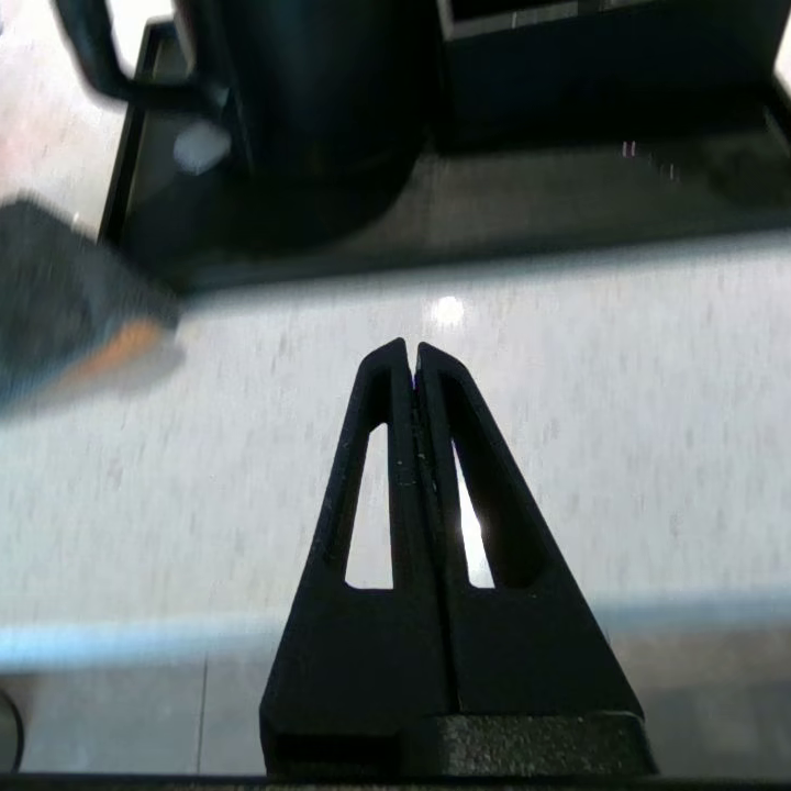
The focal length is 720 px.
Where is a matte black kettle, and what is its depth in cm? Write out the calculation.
Pixel: (312, 75)
Endpoints: (97, 90), (431, 90)
Span in pixels = 431 - 97 = 334 px
True span ≈ 17.1 cm
Distance from the camera = focal length × true span / span in pixels = 720 × 17.1 / 334 = 36.9 cm
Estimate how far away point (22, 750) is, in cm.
109.5
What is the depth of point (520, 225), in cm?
36.1
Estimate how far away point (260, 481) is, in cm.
30.3
